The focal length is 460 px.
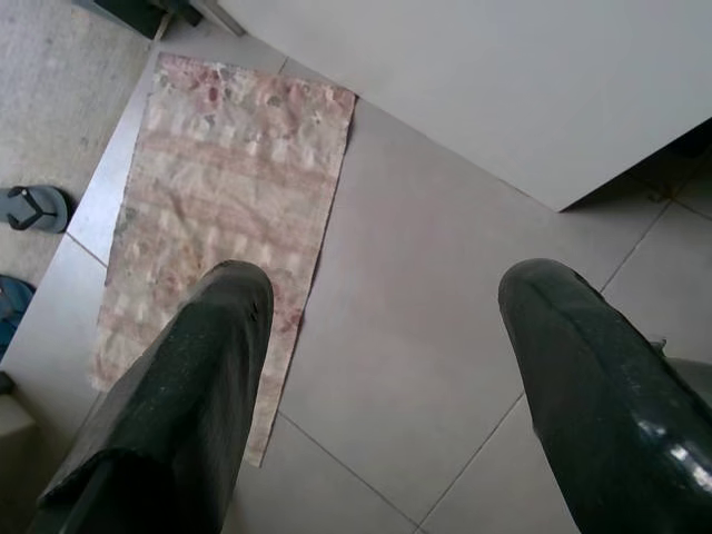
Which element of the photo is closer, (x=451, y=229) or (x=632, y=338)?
(x=632, y=338)

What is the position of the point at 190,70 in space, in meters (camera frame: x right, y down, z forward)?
(-0.292, -0.334, 0.771)

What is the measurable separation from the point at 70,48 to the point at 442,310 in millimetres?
908

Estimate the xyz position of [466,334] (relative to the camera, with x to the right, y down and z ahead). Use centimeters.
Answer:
(15.4, 10.1, 65.5)

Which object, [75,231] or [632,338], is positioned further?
[75,231]

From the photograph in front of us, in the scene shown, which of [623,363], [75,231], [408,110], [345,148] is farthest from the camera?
[75,231]

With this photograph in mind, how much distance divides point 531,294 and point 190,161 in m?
0.781

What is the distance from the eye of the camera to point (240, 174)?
745 mm

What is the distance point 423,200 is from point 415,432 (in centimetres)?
35.0

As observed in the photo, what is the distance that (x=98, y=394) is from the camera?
843 millimetres

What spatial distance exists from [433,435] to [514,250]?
0.985 ft

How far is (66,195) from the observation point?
0.930m

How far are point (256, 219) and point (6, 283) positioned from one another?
629 millimetres

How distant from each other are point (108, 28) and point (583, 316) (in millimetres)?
1083

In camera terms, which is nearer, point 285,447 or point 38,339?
point 285,447

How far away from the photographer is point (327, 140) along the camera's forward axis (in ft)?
2.303

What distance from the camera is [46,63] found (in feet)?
3.053

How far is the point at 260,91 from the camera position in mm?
730

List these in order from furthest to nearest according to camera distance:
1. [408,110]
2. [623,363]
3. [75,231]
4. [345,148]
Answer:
[75,231] → [345,148] → [408,110] → [623,363]

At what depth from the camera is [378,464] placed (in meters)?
0.705

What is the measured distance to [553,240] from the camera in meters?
0.615

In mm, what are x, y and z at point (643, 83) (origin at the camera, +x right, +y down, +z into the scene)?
(142, -91, 224)

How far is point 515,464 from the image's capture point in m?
0.646
